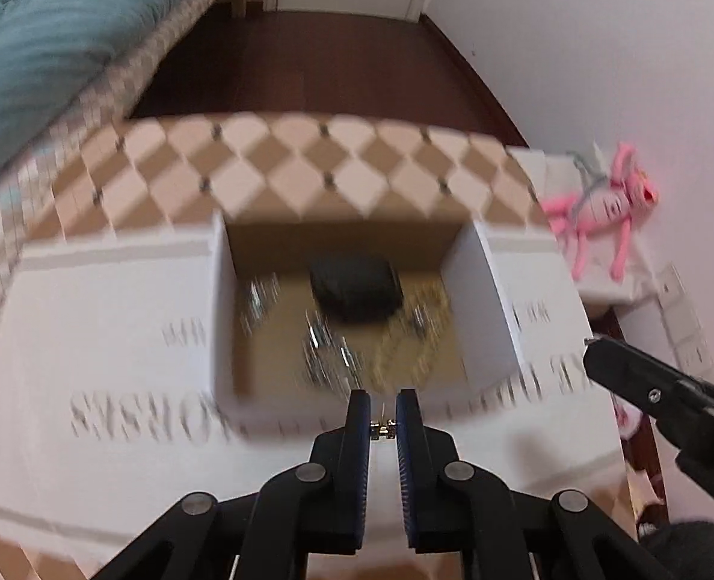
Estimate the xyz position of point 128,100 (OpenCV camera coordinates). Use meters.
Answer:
(-0.366, -0.300, 0.447)

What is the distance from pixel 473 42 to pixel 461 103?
381 millimetres

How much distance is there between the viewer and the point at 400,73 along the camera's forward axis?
1383 mm

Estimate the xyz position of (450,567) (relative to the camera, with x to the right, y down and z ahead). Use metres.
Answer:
(0.060, 0.187, 0.192)

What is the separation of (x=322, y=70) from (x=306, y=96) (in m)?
0.235

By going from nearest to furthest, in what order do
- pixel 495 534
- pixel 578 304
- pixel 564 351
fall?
pixel 495 534 < pixel 564 351 < pixel 578 304

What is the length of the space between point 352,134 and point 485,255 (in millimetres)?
233

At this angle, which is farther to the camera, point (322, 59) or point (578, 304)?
point (322, 59)

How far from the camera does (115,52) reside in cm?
37.2

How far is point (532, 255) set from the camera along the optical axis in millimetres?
344

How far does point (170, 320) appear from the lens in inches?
9.93

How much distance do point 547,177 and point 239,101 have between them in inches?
39.34

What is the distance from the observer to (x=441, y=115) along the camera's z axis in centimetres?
125.7

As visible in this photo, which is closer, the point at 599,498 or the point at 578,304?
the point at 599,498

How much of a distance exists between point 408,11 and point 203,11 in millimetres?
1548

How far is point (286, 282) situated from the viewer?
0.922 ft

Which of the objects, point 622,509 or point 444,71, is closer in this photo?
point 622,509

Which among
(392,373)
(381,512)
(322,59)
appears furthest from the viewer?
(322,59)

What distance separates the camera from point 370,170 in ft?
1.193

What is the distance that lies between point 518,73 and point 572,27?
331mm

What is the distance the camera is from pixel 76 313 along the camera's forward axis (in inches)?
9.40

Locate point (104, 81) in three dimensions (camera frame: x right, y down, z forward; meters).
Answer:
(-0.390, -0.320, 0.399)

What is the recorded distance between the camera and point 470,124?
126.6 cm
